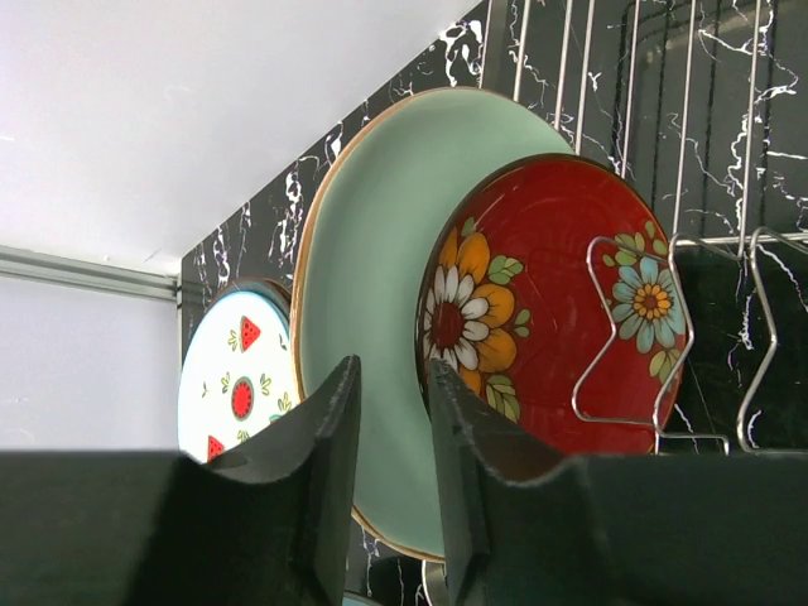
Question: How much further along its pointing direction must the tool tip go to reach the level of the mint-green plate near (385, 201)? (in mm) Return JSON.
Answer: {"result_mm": 59}

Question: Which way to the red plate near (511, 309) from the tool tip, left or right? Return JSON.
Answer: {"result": "right"}

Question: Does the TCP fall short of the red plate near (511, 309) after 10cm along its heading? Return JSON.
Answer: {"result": false}

